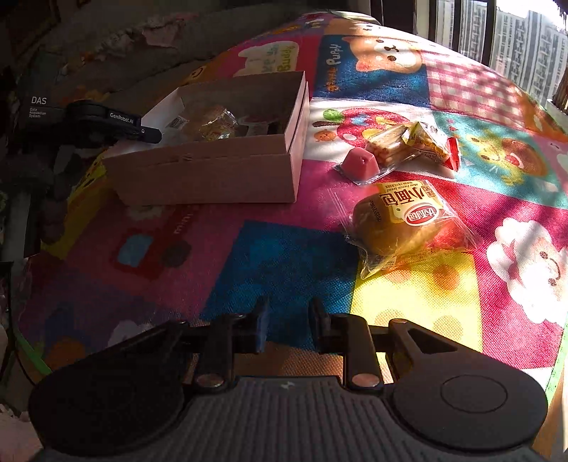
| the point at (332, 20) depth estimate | 485mm |
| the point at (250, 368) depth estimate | 148mm |
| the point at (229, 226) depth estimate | 225mm |
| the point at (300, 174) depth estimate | 260mm |
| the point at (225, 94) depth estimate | 334mm |
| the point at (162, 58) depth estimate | 1101mm |
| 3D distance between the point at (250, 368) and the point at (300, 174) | 186mm |
